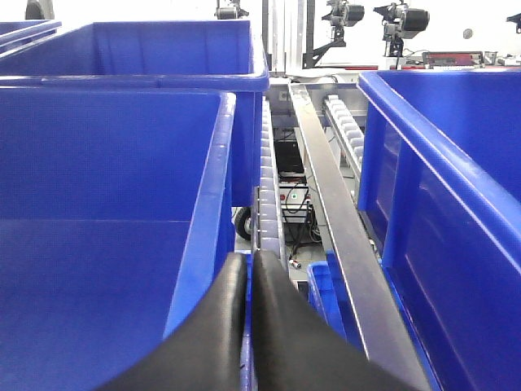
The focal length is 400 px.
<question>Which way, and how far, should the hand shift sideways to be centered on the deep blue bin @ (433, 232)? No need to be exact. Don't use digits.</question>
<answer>Right fourteen centimetres</answer>
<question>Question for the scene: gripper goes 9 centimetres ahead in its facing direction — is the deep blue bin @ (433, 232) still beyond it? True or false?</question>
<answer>True</answer>
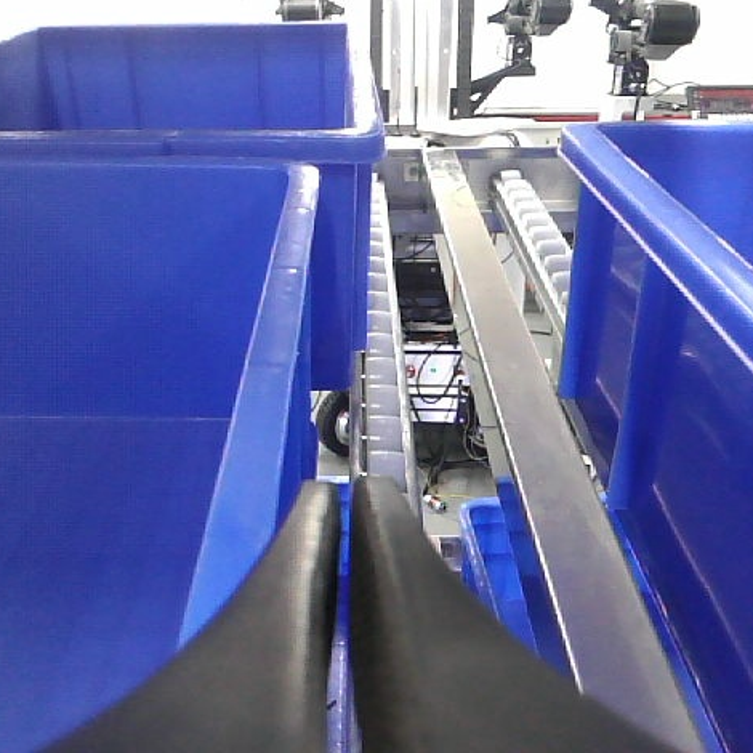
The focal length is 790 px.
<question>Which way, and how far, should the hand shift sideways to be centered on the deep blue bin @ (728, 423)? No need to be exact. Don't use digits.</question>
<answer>Right fourteen centimetres</answer>
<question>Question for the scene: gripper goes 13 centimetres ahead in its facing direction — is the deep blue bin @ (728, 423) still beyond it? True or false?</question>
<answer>True</answer>
